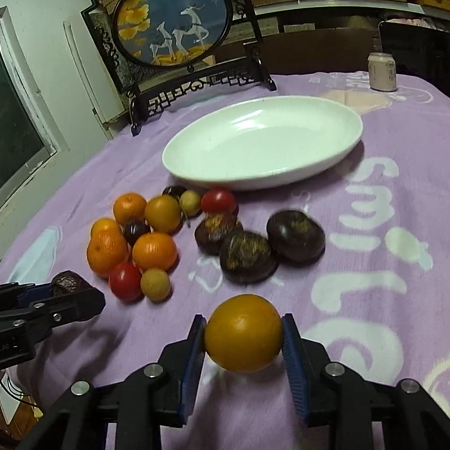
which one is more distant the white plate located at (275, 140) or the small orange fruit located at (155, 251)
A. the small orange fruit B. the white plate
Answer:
B.
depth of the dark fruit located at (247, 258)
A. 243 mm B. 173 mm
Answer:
B.
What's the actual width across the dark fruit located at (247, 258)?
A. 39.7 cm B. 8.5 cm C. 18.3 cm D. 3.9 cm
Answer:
D.
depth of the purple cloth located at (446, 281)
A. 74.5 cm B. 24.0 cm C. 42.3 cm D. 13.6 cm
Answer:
D.
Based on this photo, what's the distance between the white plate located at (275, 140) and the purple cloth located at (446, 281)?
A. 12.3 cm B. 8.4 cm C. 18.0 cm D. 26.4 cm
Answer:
D.
